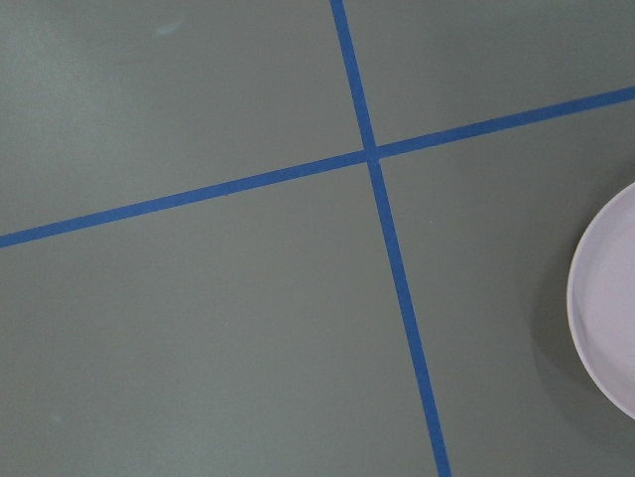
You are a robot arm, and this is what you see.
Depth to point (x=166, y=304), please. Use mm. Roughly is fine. 378
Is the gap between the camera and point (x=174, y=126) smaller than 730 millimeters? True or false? True
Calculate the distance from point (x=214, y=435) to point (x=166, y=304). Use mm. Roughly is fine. 114
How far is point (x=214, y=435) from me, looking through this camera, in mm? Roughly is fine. 374
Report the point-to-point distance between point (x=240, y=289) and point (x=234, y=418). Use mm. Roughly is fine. 105
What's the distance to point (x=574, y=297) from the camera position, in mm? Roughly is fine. 340
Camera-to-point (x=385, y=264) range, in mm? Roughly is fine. 366
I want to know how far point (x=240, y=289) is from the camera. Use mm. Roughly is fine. 374
